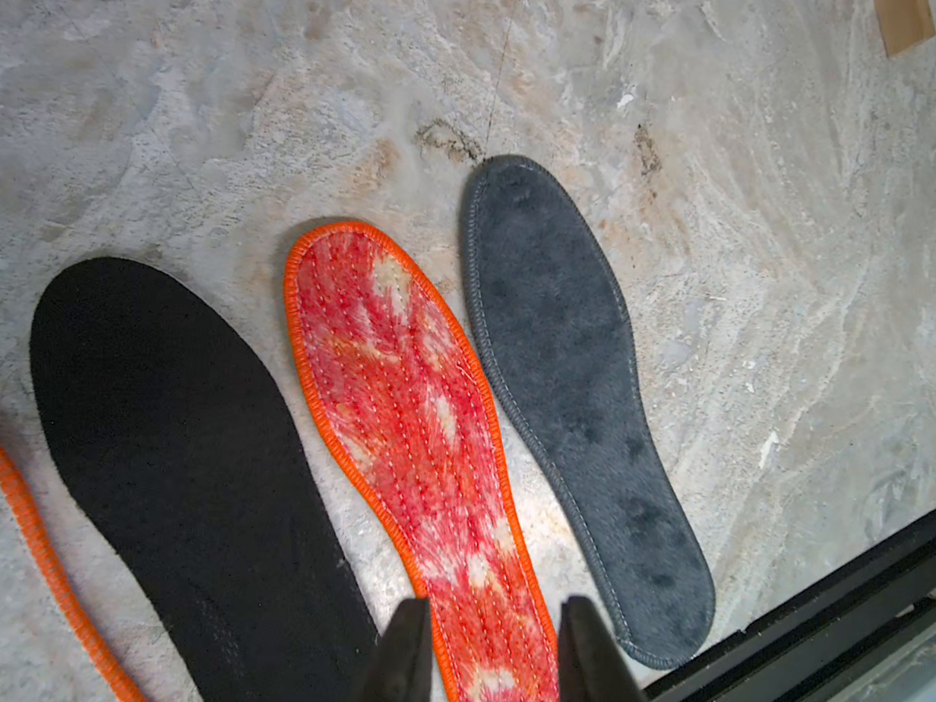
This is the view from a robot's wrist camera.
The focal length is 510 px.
Tell me how much farther the gripper must advance to line up with the flat black insole near x=183, y=456. Reply in plain English.
9.7 centimetres from the fingertips.
Estimate how much forward motion is left before the fingertips come level with the red mottled insole near x=418, y=434. Reply in plain English.
I'd say 12.5 centimetres.
How far would my fingertips travel in a straight line to get to the dark grey insole near x=567, y=381? Reply in plain English.
16.6 centimetres away.
